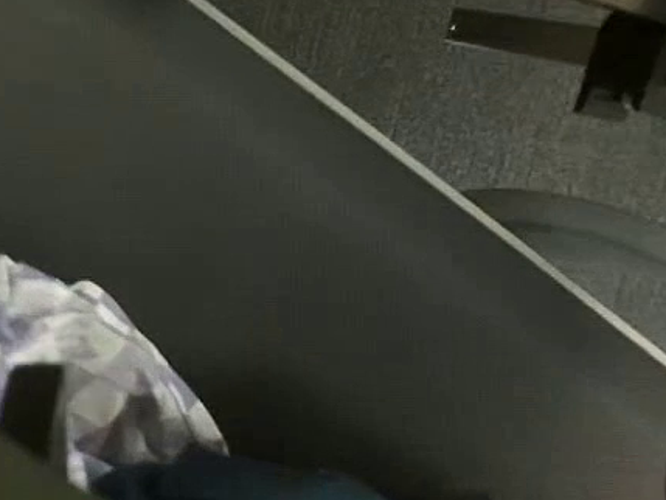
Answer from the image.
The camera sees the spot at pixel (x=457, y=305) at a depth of 15 inches.
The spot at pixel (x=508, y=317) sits 16 inches from the camera.
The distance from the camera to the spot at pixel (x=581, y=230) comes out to 17 inches.
